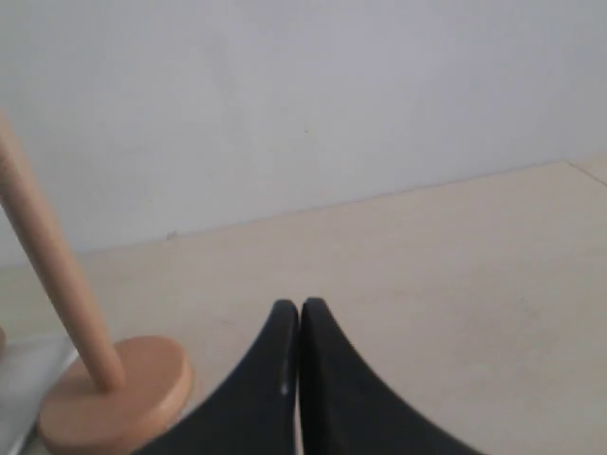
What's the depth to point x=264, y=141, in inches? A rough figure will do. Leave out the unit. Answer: 26
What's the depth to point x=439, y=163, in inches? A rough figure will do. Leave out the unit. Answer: 27
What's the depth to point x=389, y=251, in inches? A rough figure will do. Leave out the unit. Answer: 22
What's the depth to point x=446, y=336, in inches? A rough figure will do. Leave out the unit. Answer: 16
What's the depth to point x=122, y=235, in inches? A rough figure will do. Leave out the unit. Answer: 28
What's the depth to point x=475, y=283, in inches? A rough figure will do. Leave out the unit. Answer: 19
